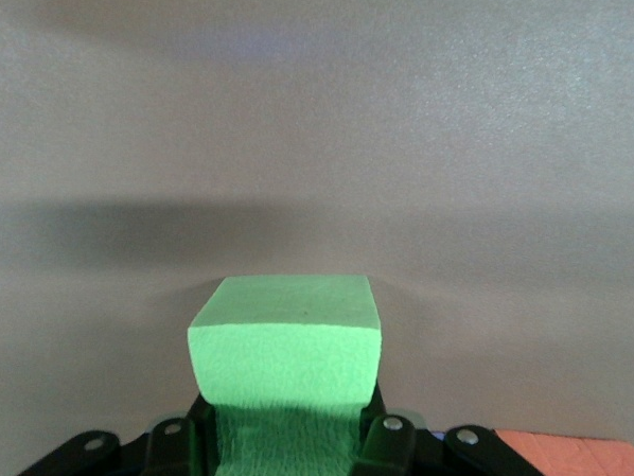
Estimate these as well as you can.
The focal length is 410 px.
**I'd like the distance from the camera to the green block near (286,351).
(a) 435mm
(b) 64mm
(c) 121mm
(d) 229mm**
c

**Roughly how far is the green block near (286,351) from the point at (586,251) in the actual scene?
(a) 136mm
(b) 73mm
(c) 39mm
(d) 254mm**
a

**depth from camera for the point at (592,312)
(a) 177mm
(b) 310mm**
a

**Please tell me the depth of the point at (538,294) as seen from the camera.
(a) 176mm
(b) 57mm
(c) 83mm
(d) 121mm**
a

**what is distance between the point at (538,294) and the point at (592,312)
(a) 15mm
(b) 26mm
(c) 5mm
(d) 9mm**
b

**How far does the point at (119,302) lie from the point of view of this shot?
(a) 112mm
(b) 311mm
(c) 67mm
(d) 187mm**
d

**Please tell me the depth of the point at (586,251) as seen from the camera.
(a) 370mm
(b) 80mm
(c) 172mm**
c

